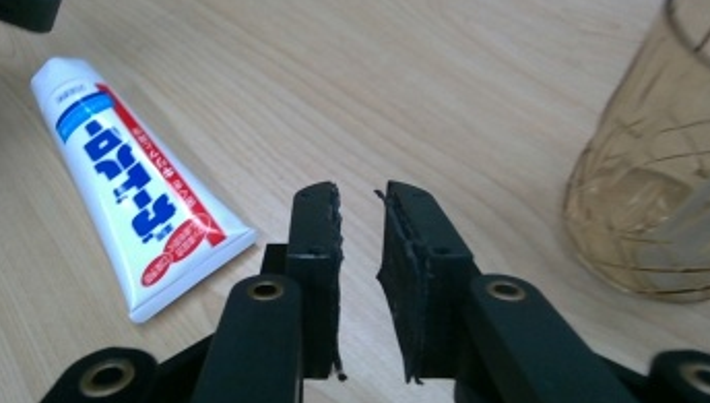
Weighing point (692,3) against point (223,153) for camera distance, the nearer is point (692,3).
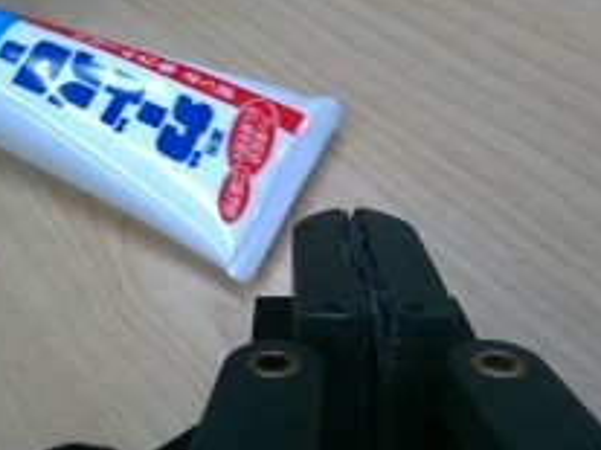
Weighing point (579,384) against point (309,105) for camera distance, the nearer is point (579,384).
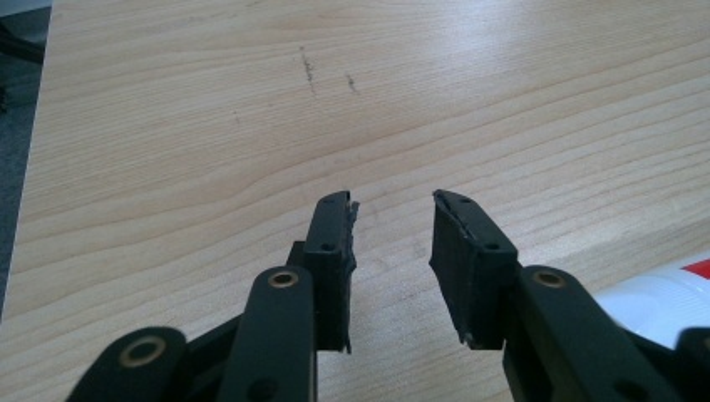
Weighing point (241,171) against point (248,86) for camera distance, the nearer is point (241,171).
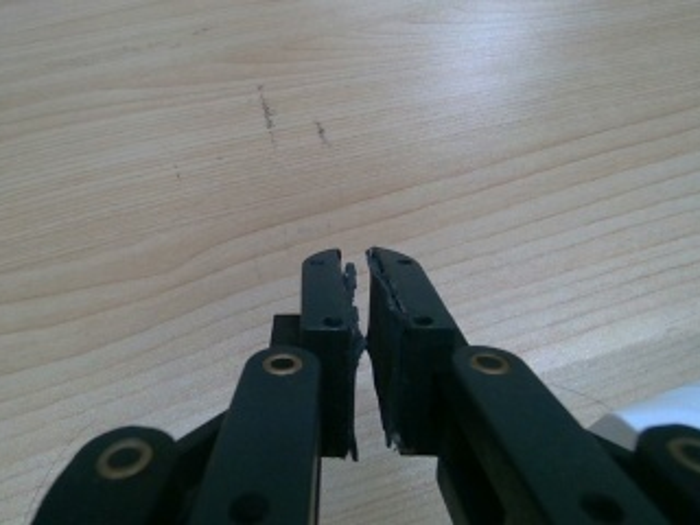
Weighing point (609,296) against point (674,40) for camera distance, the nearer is point (609,296).
